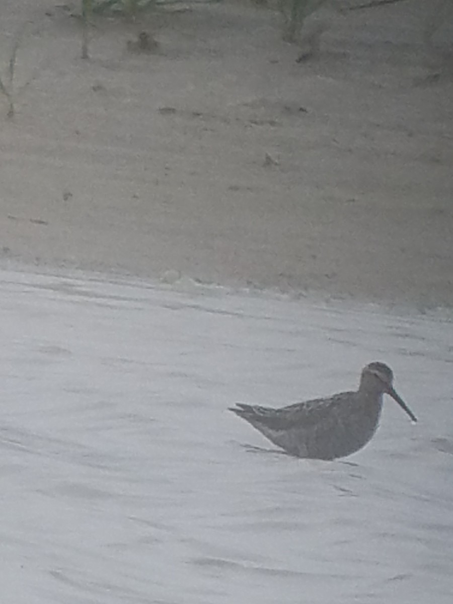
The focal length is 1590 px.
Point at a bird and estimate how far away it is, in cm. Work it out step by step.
Location: (326, 417)
Endpoints: (263, 434), (401, 399)
Size in the image = √((401 − 263)² + (434 − 399)²) = 142 px
True size ≈ 18.5 cm
Depth = focal length × true size ÷ size in the image = 1590 × 18.5 ÷ 142 = 207.1 cm
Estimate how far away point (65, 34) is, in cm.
211.7
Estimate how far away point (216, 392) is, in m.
2.09
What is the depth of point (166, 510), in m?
2.10
